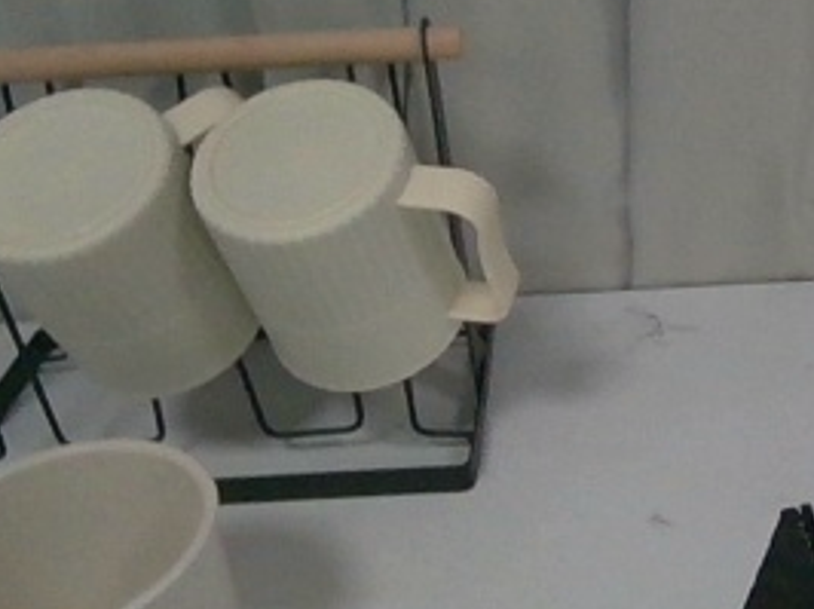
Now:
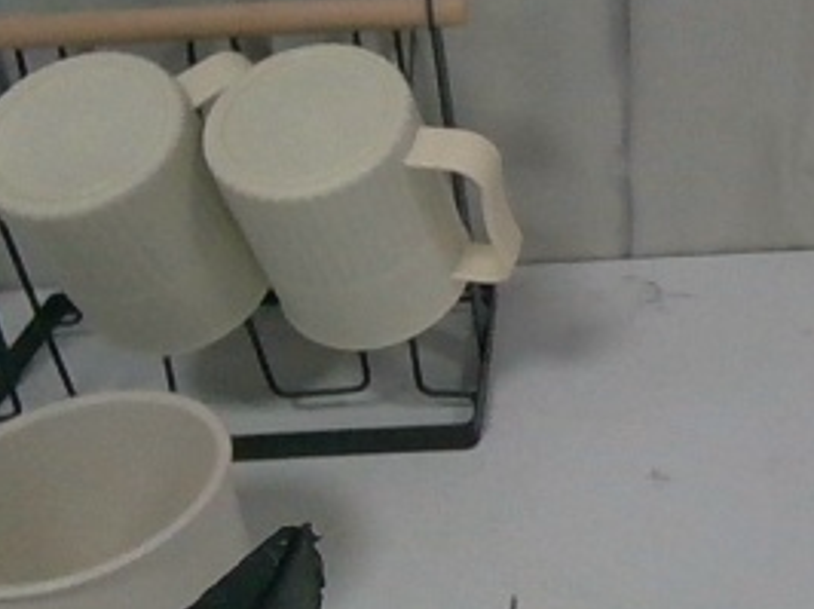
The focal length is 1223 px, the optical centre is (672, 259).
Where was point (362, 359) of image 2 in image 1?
[356, 399]
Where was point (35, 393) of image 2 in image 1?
[19, 435]
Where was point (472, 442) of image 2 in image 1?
[468, 483]
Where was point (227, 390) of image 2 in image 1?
[218, 430]
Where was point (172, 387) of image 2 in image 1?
[161, 429]
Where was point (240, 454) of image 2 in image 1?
[230, 499]
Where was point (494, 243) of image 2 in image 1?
[490, 282]
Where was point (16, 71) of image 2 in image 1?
[2, 107]
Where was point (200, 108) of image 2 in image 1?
[188, 146]
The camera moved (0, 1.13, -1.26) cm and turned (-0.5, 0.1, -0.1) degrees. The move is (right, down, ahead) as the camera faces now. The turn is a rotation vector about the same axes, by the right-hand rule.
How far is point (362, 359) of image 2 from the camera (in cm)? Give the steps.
Same point in image 1: (356, 399)
Lens distortion: small
Corrected for the turn = (356, 399) rotated by (0.5, -0.1, 0.1) degrees = (354, 388)
Disparity in y = 388 - 359 = 29 px
Pixels from centre = 388 - 259 = 129 px
Depth = (focal length * move down - pixels from centre * move ahead) / disparity = (1223 * 1.13 - 129 * (-1.26)) / 29 = (1381.99 - (-162.54)) / 29 = 1544.53 / 29 = 53.3 cm
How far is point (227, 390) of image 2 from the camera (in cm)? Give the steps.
Same point in image 1: (218, 430)
Lens distortion: small
Corrected for the turn = (218, 430) rotated by (0.5, -0.1, 0.1) degrees = (216, 418)
Disparity in y = 418 - 390 = 28 px
Pixels from centre = 418 - 259 = 159 px
Depth = (focal length * move down - pixels from centre * move ahead) / disparity = (1223 * 1.13 - 159 * (-1.26)) / 28 = (1381.99 - (-200.34)) / 28 = 1582.33 / 28 = 56.5 cm
